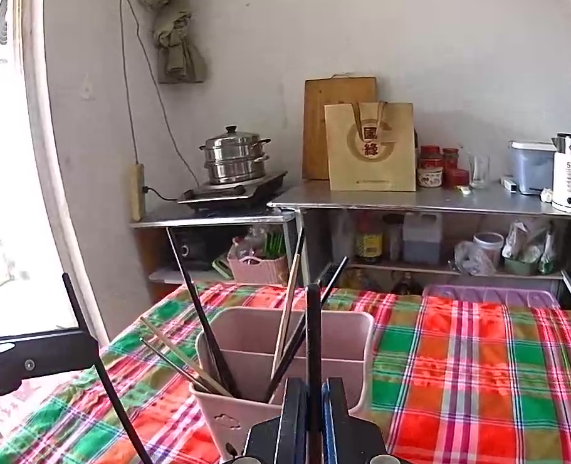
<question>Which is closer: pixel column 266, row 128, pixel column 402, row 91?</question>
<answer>pixel column 402, row 91</answer>
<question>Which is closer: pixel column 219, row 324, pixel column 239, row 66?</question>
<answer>pixel column 219, row 324</answer>
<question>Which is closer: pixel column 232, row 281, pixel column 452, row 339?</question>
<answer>pixel column 452, row 339</answer>
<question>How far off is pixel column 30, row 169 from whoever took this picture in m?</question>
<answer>1.23 m</answer>
